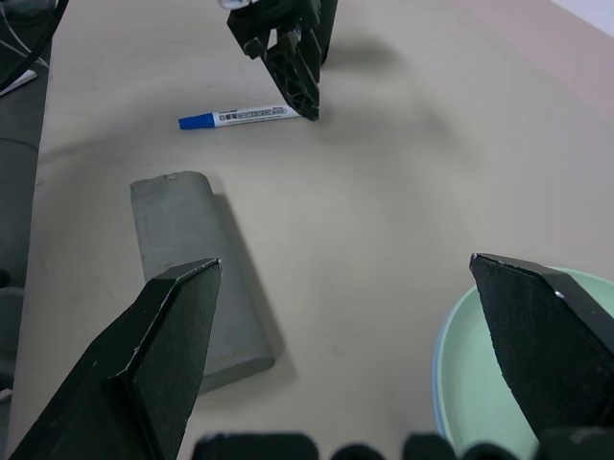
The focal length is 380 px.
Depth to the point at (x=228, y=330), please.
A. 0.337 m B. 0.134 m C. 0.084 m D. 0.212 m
D. 0.212 m

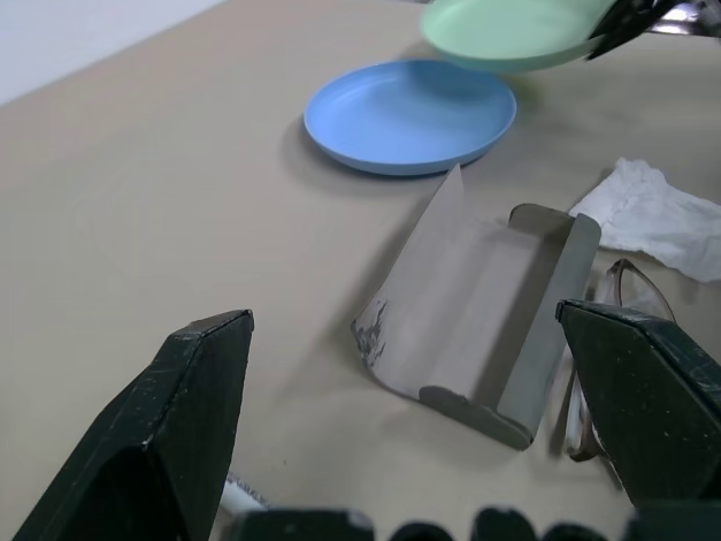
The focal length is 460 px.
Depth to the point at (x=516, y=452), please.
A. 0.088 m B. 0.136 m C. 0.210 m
C. 0.210 m

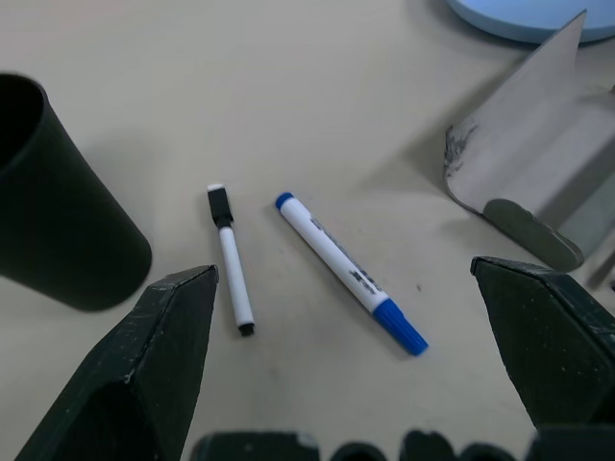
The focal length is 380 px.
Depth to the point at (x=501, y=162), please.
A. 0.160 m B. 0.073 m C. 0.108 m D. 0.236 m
D. 0.236 m

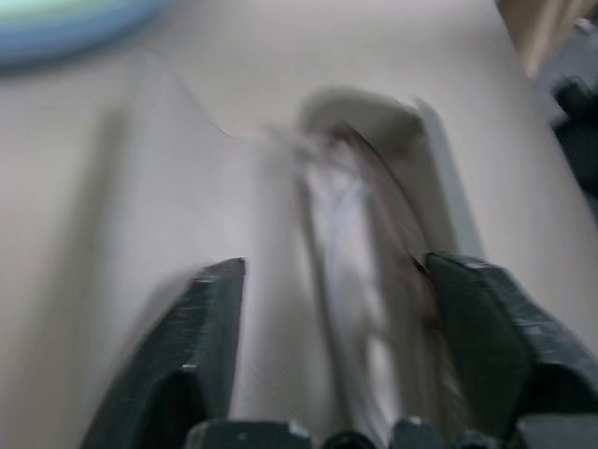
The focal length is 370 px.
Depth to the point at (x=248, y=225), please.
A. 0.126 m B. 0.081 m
A. 0.126 m

